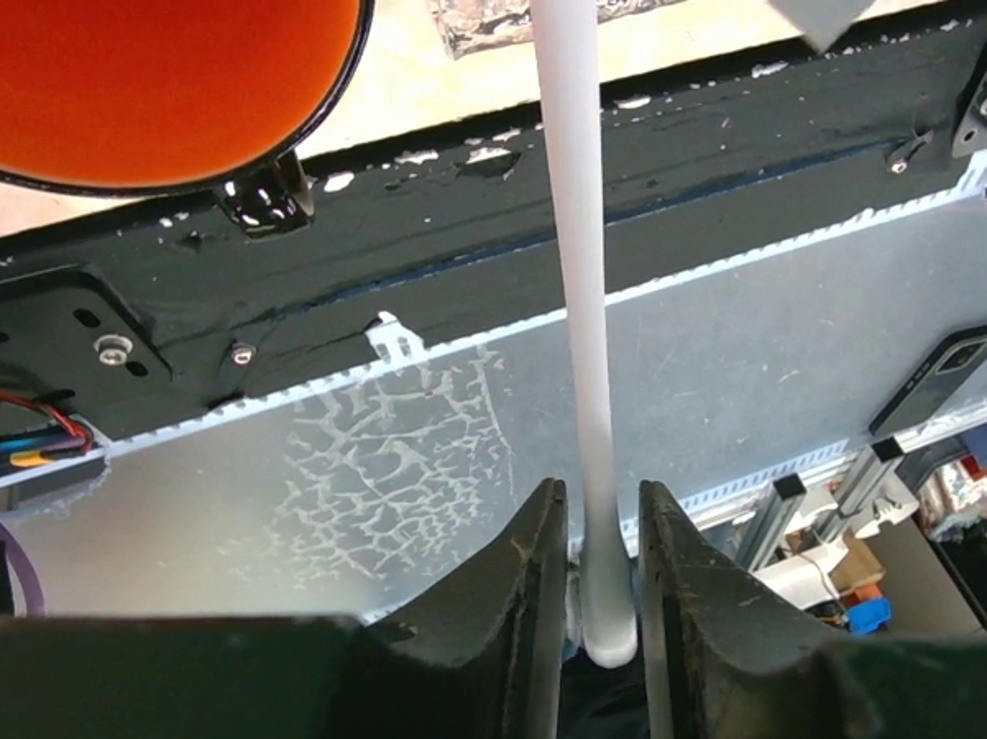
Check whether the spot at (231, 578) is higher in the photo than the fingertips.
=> No.
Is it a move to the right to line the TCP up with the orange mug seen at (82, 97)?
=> No.
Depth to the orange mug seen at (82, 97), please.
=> 128 mm.
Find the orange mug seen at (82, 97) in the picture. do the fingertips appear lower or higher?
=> Lower.
